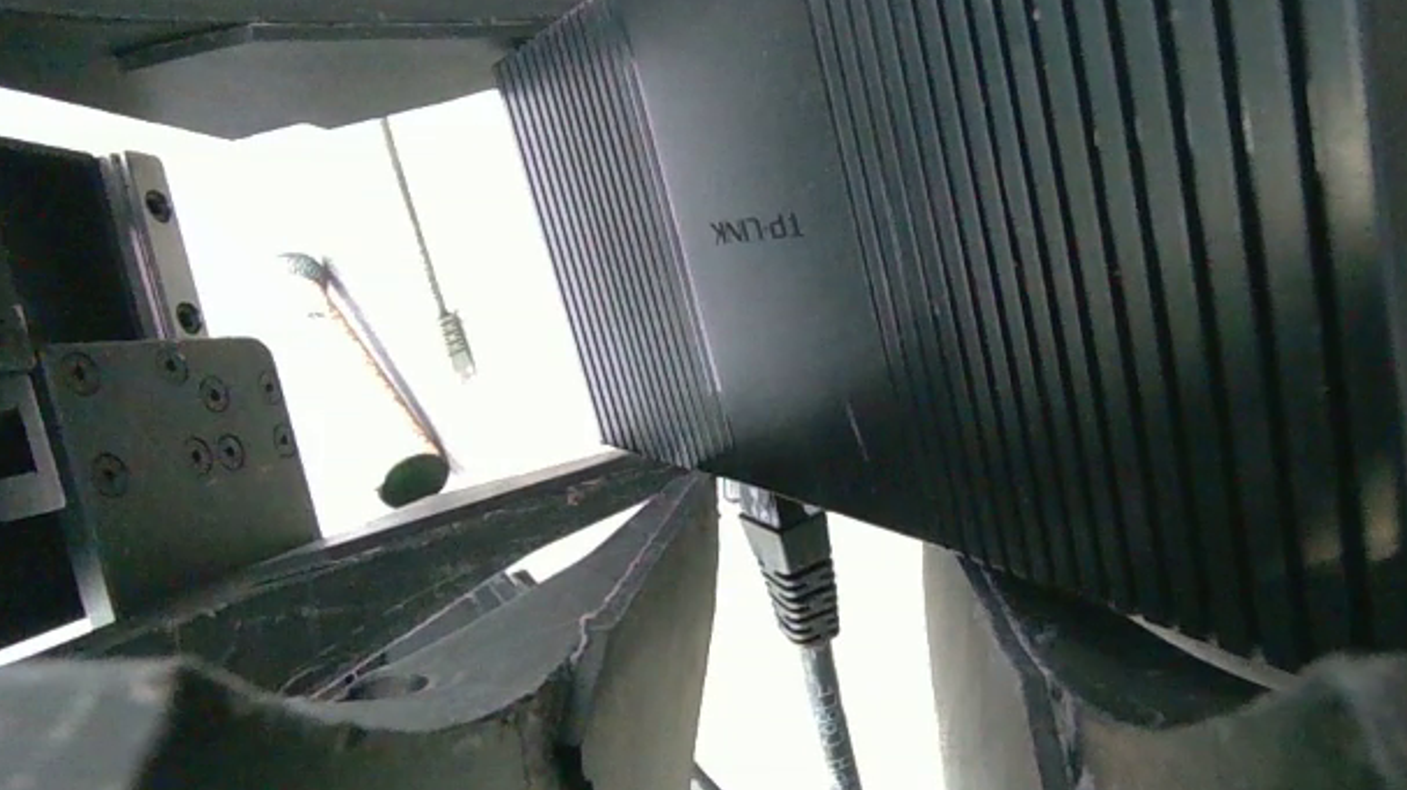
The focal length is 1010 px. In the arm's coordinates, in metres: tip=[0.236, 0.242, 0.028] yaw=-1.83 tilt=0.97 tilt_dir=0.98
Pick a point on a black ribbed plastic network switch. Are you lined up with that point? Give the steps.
Black ribbed plastic network switch: pixel (1067, 147)
Spot straight below the gripper: (810, 501)
Gap right in the picture ≈ 0.047 m
Gap up in the picture ≈ 0.072 m
Picture right, in the arm's axes = (cos(yaw), sin(yaw)) = (cos(-1.83), sin(-1.83)) = (-0.256, -0.967)
Picture up, in the arm's axes = (-sin(yaw), cos(yaw)) = (0.967, -0.256)
Move = gap right × picture right + gap up × picture up = 0.047 × (-0.256, -0.967) + 0.072 × (0.967, -0.256) = (0.058, -0.064) m
Goal = tip + move = (0.236, 0.242) + (0.058, -0.064) = (0.294, 0.178) m
Length of the move = √(0.058² + (-0.064)²) = 0.086 m
Lined up (within 0.02 m)? 0.086 ≥ 0.02, so no
